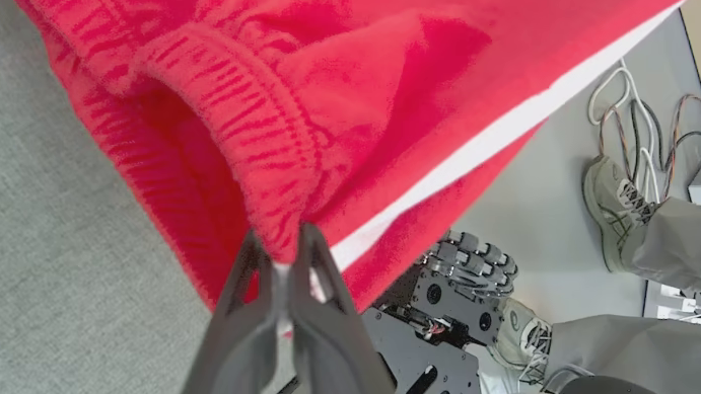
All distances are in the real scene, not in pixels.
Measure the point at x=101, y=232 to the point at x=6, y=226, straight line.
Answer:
3 centimetres
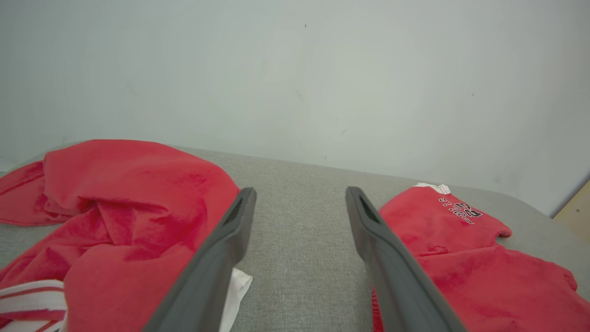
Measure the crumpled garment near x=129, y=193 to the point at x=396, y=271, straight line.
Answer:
18 centimetres
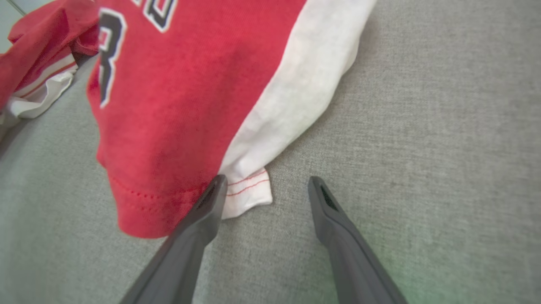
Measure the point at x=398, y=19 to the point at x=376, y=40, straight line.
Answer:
2 centimetres
